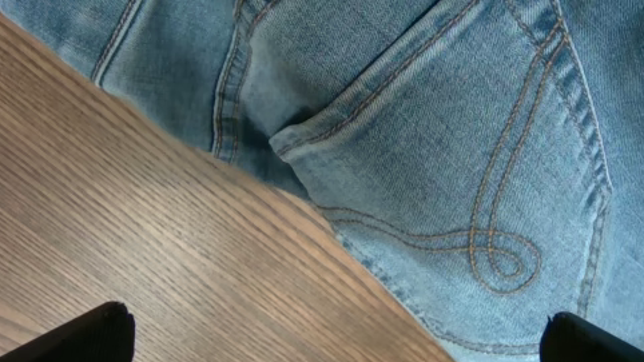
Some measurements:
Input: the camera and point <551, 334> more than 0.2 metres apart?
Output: no
